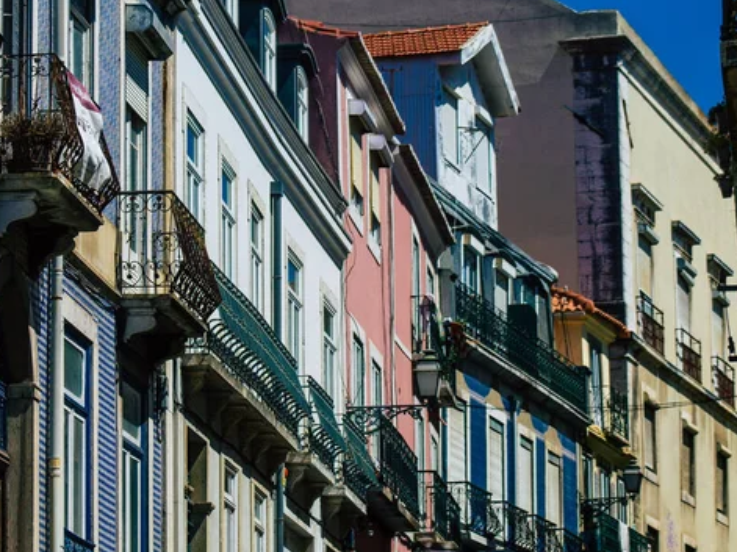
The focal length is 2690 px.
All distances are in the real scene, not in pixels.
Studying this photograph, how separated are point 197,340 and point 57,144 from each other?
7144mm

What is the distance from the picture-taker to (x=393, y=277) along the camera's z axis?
40.9 m

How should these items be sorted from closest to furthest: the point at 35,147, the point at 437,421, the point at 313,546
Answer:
1. the point at 35,147
2. the point at 313,546
3. the point at 437,421

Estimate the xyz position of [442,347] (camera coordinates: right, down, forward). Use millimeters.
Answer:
(1179, 1154, 43212)

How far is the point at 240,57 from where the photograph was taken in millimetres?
28802

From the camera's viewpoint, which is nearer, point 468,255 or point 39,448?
point 39,448

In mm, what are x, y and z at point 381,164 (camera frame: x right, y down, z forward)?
(186, -1653, 40060)

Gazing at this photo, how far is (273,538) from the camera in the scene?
29.9 meters

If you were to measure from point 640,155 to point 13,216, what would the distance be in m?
40.1

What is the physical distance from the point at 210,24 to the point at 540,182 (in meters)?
29.2

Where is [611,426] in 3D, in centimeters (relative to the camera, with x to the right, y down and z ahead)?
(490, 304, 5455)

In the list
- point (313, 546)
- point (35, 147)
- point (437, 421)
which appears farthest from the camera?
point (437, 421)

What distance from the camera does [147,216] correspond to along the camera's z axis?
2368cm

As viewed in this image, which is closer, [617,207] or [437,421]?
[437,421]

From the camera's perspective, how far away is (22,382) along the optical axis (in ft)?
65.1

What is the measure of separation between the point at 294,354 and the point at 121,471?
9.36 m

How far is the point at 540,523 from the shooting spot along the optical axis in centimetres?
4938

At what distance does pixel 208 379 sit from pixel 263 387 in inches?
86.0

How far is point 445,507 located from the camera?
43069mm

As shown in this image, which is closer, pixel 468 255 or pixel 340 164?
pixel 340 164

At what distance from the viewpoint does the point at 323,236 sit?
3434 cm

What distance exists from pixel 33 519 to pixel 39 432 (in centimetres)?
68

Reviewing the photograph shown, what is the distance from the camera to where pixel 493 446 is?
48.1m
